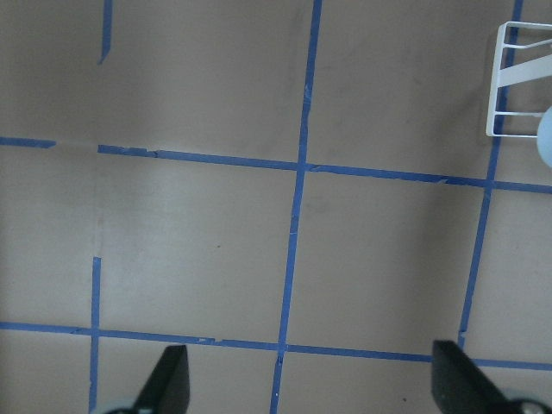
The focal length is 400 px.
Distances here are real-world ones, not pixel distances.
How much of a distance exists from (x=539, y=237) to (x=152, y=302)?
0.51m

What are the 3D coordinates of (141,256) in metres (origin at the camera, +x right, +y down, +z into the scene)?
(-0.174, 0.063, 0.514)

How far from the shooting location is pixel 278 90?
485 millimetres

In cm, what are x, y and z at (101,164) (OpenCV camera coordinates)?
(-21.8, -5.3, 49.6)

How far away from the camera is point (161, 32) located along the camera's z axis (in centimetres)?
47.3

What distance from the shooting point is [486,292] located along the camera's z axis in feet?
1.73

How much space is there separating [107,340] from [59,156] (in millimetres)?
245

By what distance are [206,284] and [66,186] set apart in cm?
21.3

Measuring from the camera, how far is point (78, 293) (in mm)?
520

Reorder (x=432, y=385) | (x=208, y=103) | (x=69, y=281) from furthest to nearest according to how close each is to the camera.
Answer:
(x=69, y=281) > (x=208, y=103) > (x=432, y=385)

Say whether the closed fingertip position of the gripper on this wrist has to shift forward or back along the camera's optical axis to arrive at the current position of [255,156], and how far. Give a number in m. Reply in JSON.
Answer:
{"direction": "forward", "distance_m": 0.337}

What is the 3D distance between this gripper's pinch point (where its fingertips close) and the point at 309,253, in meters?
0.36

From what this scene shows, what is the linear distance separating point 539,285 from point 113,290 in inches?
21.96

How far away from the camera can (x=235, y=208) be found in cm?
50.6

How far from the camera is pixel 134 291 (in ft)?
1.71

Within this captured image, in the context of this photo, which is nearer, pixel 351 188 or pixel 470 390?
pixel 470 390

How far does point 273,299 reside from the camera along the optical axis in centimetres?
52.5

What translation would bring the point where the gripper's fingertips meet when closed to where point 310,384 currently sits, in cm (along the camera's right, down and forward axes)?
(3.2, 18.3, 38.3)

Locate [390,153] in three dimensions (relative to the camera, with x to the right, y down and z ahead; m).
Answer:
(0.140, -0.066, 0.498)

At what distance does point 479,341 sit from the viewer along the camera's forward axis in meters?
0.54

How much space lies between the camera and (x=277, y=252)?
51.6 centimetres

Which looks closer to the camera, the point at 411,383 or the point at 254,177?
the point at 254,177

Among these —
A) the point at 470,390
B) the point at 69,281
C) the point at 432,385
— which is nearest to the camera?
the point at 470,390

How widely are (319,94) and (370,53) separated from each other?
0.251 feet

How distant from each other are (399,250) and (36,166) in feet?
1.53

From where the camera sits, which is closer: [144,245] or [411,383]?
[144,245]

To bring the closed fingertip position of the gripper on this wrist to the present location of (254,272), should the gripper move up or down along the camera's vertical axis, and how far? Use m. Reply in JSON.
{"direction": "down", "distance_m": 0.028}
